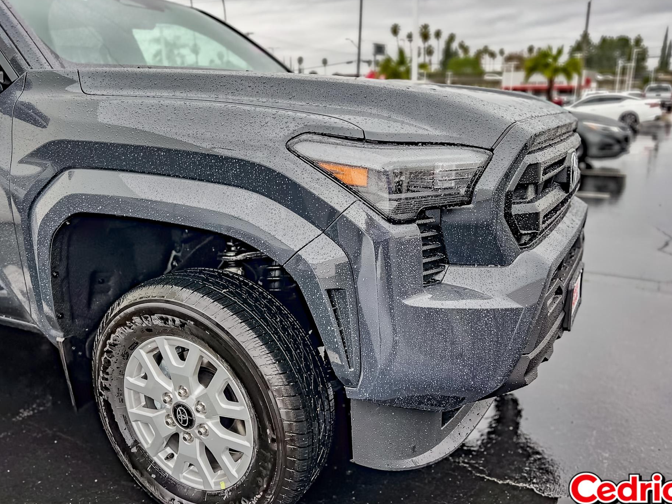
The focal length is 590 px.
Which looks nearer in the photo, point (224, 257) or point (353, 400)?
point (353, 400)

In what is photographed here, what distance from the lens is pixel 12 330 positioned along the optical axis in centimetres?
382

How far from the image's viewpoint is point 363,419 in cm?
180

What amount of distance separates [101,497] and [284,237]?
4.44 ft

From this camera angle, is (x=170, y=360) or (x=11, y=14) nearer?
(x=170, y=360)

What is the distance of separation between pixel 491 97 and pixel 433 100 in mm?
503

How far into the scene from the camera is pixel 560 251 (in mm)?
1982

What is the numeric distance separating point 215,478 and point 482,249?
1139mm

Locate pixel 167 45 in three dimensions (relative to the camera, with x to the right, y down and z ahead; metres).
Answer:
(-0.89, -1.10, 3.14)

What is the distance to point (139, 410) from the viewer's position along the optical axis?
6.68 ft

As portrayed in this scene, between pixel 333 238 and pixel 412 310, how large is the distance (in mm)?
294

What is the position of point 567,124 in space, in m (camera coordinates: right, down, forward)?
(0.98, -0.54, 2.48)

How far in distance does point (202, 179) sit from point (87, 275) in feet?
2.48

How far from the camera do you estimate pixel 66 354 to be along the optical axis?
222 cm

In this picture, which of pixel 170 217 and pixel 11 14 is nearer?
pixel 170 217

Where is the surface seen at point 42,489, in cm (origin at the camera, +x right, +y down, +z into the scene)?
(-113, 92, 226)

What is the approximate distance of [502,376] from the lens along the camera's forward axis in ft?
5.67

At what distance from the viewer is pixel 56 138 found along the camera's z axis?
198cm

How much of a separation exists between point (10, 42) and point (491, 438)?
8.41ft

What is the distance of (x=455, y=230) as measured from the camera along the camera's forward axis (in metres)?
1.73

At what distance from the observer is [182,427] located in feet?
6.40
